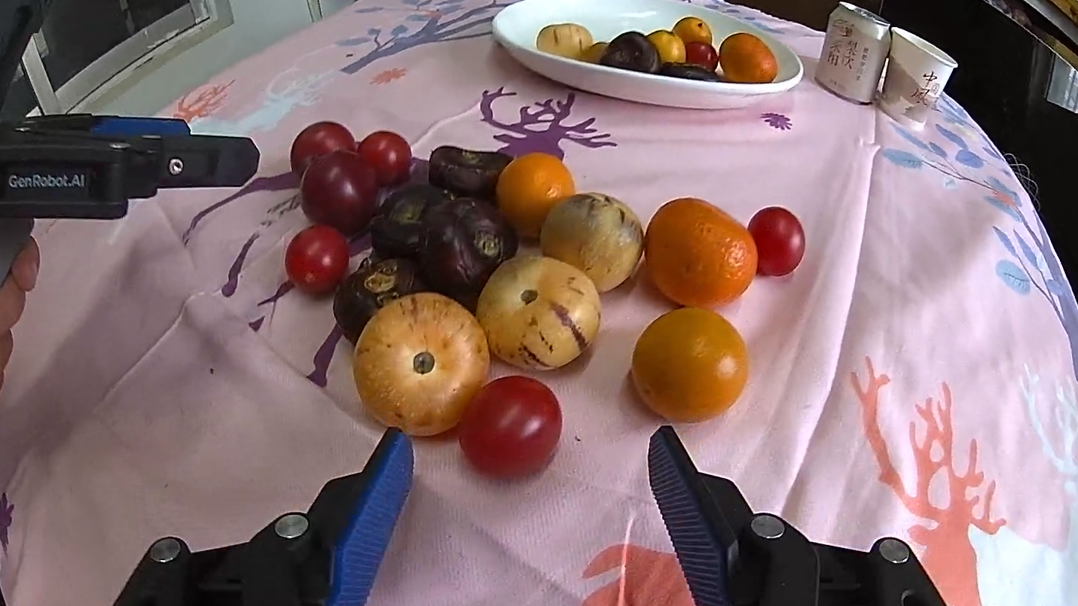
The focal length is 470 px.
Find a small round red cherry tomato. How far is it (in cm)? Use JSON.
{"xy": [511, 427], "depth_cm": 12.6}
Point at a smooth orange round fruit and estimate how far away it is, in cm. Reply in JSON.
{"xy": [690, 356], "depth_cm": 13.2}
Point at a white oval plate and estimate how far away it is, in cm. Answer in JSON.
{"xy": [606, 13], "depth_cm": 39.3}
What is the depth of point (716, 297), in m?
0.160
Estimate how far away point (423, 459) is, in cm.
14.1
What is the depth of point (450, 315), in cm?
13.9
